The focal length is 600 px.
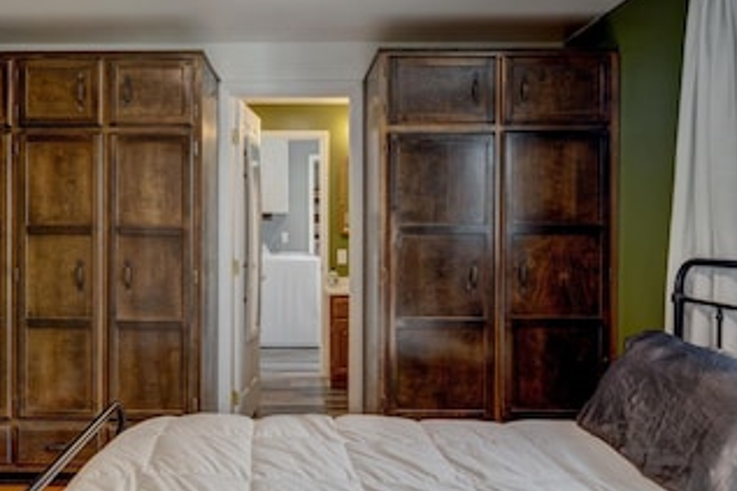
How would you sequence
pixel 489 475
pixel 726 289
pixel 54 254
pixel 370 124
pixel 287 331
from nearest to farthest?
pixel 489 475
pixel 726 289
pixel 54 254
pixel 370 124
pixel 287 331

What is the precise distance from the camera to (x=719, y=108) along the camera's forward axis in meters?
2.45

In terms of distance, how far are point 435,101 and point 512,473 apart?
2.10 m

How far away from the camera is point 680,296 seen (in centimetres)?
257

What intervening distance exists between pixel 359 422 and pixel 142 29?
262 cm

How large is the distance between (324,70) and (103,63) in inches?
54.2

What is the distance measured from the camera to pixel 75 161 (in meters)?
3.01

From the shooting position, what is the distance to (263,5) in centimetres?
308

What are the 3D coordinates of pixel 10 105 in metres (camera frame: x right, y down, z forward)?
(-1.91, -0.74, 2.94)

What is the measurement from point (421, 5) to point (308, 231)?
13.6ft

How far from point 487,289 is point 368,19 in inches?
64.2

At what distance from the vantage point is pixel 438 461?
177 cm

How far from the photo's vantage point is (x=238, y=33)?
3526mm

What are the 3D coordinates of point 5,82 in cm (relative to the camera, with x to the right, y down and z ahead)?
(-194, -87, 294)

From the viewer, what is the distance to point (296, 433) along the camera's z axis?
192 cm

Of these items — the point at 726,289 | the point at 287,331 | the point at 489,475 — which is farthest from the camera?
the point at 287,331

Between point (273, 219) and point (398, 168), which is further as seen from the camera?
point (273, 219)

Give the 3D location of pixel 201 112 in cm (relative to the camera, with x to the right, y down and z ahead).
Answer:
(-92, -72, 313)

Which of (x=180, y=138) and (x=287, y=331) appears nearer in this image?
(x=180, y=138)

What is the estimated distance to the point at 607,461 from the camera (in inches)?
72.5

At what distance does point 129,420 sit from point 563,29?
3346 millimetres

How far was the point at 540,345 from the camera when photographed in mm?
3325

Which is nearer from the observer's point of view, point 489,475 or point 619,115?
point 489,475
